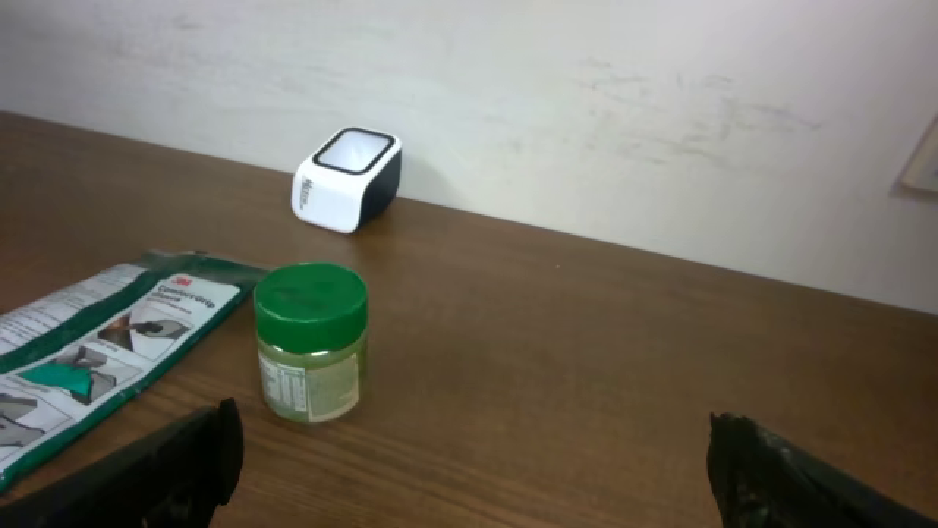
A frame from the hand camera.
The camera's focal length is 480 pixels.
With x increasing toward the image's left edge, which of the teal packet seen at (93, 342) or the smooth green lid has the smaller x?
the smooth green lid
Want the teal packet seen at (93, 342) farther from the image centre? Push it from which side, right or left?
right
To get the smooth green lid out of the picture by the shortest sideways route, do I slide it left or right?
left
